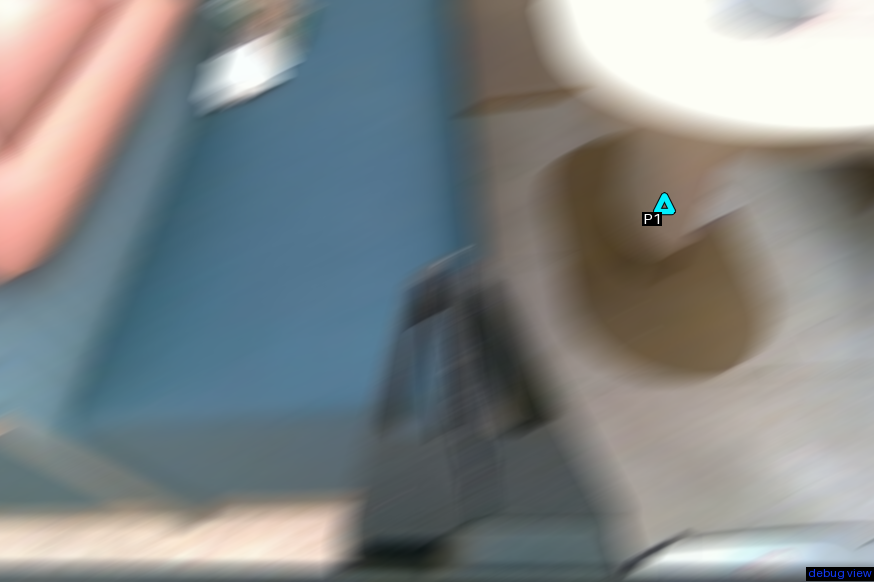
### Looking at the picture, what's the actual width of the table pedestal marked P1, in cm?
Approx. 40.2 centimetres

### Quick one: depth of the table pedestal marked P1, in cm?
Approx. 100.3 centimetres

